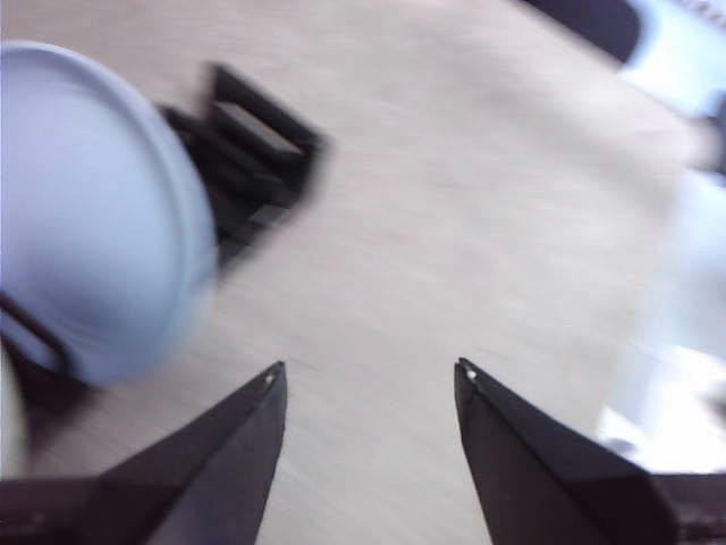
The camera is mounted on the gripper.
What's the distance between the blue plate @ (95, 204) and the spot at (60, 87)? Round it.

Roughly 7 cm in a straight line.

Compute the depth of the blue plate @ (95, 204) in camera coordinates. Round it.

Roughly 29 cm from the viewpoint.

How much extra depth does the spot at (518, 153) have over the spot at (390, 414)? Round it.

The spot at (518, 153) is 19 cm farther back.

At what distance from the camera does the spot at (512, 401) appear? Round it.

Roughly 11 cm.

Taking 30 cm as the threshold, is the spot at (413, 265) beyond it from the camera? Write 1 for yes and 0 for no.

1

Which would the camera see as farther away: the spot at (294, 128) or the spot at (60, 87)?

The spot at (294, 128) lies farther out.

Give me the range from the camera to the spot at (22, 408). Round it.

Depth: 32 cm.

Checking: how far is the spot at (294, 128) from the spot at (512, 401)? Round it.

Close to 35 cm.

